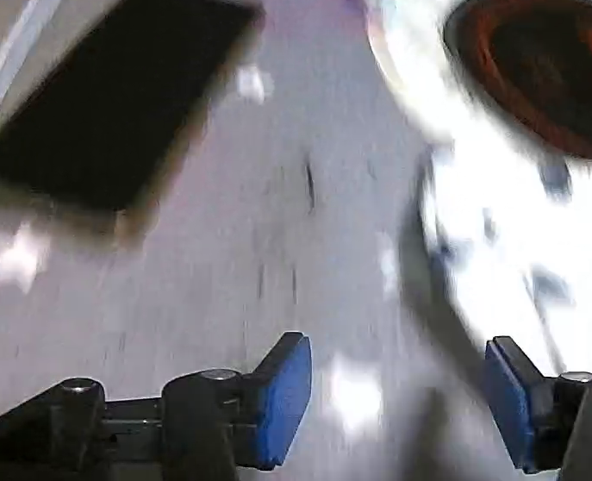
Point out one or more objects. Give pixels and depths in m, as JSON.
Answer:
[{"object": "garment", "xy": [576, 267], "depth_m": 0.218}, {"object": "black phone", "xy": [119, 96], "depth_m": 0.256}]

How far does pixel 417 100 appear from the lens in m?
0.292

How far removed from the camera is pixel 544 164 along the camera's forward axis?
0.896ft

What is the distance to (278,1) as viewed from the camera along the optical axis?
33.7 centimetres

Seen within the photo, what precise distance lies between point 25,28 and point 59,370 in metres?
0.197

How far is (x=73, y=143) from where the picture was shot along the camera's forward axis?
23.6 cm

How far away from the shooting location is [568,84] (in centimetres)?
33.0

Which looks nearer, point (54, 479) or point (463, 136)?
point (54, 479)

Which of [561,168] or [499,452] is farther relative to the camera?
[561,168]

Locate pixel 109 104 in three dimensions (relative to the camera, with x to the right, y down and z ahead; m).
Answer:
(-0.078, -0.054, 0.252)

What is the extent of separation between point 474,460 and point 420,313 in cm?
5.6

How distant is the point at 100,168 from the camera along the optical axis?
23.0 centimetres

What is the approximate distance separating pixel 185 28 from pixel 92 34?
45 mm

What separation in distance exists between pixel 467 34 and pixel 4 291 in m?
0.279

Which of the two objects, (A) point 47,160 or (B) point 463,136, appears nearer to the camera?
(A) point 47,160

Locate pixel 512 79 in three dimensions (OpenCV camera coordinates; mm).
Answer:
(115, -86, 322)

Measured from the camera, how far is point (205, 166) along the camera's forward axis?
0.812 ft

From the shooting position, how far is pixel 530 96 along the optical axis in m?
0.313
